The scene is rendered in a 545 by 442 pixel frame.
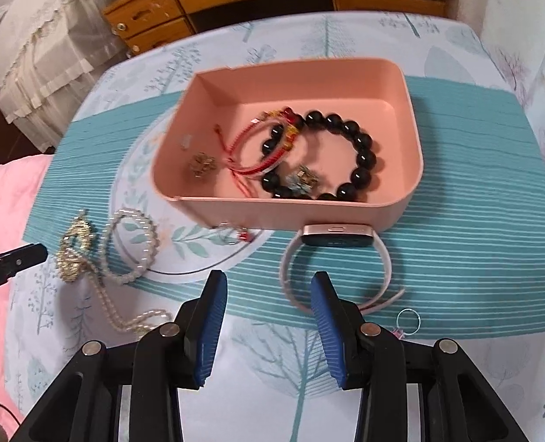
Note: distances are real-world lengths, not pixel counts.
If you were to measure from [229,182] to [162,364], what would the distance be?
0.163m

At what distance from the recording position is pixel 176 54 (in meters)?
0.338

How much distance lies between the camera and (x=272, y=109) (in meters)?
0.229

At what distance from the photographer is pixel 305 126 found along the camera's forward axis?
210mm

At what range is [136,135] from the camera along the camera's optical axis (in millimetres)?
276

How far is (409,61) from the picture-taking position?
0.709 ft

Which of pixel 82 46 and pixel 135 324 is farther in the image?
pixel 82 46

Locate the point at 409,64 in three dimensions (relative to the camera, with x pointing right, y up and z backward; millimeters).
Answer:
(142, 161, -215)

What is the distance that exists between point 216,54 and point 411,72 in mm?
245

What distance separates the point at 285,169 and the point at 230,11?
79.8 cm

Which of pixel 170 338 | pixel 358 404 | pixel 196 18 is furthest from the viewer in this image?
pixel 196 18

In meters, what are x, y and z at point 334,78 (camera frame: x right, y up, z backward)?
(0.051, 0.117, -0.193)

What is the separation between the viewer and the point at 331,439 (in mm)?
122

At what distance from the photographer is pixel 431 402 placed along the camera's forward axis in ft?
0.175

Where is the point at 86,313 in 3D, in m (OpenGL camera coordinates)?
(-0.180, -0.091, -0.202)

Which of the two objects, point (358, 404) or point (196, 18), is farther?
point (196, 18)

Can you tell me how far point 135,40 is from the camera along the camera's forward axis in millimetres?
782

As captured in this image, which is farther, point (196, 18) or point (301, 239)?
point (196, 18)

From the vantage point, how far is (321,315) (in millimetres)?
97

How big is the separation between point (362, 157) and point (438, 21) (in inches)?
11.48

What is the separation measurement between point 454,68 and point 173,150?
0.292 meters

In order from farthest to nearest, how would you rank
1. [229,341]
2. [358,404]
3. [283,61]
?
1. [283,61]
2. [229,341]
3. [358,404]

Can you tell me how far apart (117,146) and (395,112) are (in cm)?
30.6
